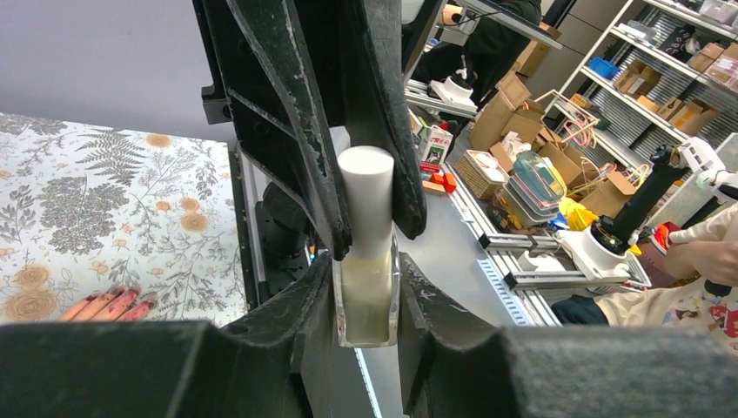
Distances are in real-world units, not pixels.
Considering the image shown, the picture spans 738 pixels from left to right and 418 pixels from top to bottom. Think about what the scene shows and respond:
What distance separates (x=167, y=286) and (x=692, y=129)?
13.489ft

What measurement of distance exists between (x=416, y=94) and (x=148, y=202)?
104.9 cm

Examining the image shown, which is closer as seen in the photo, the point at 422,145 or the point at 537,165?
the point at 422,145

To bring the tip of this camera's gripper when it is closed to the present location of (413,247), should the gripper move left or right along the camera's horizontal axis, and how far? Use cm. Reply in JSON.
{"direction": "right", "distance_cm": 8.9}

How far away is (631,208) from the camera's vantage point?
0.863 meters

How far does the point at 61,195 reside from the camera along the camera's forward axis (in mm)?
534

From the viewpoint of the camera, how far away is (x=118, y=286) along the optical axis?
1.547 ft

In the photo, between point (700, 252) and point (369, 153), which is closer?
point (369, 153)

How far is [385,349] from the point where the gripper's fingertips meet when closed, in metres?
0.447

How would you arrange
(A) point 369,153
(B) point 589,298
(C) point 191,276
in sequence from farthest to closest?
(B) point 589,298 → (C) point 191,276 → (A) point 369,153

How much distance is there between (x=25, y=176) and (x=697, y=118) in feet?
13.800

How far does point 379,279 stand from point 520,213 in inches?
103.70

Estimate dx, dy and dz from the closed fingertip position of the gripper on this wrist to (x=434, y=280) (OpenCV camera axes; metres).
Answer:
(0.123, 0.110, 0.561)

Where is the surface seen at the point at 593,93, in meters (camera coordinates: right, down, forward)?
(2.445, -1.312, 4.078)

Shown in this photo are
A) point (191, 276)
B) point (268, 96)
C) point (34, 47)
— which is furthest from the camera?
point (34, 47)

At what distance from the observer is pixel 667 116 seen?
331.1 cm

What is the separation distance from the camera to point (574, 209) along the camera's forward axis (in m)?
2.890

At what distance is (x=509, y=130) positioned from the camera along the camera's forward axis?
3.179 meters

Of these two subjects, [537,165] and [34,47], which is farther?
[537,165]

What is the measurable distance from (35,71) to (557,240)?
1125mm

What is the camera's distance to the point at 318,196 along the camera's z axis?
10.0 cm

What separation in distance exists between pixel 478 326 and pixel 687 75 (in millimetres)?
4321

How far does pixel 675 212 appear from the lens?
307.9 cm

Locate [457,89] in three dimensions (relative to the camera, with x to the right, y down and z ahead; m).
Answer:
(0.335, -0.479, 1.446)

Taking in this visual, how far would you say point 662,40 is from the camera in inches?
135.97

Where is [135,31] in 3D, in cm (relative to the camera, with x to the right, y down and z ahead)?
(-38.8, -29.9, 61.0)

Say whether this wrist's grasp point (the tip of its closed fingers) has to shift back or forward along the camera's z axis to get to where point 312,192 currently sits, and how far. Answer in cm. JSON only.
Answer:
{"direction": "back", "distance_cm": 4.2}
